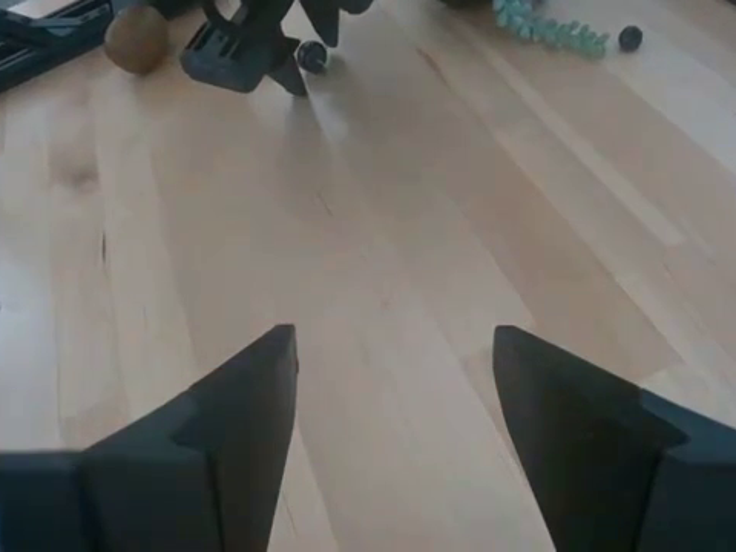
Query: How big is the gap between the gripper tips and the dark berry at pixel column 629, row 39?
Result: 338 mm.
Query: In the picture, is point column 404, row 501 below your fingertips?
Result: Yes.
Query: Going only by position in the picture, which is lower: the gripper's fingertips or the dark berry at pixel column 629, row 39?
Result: The gripper's fingertips.
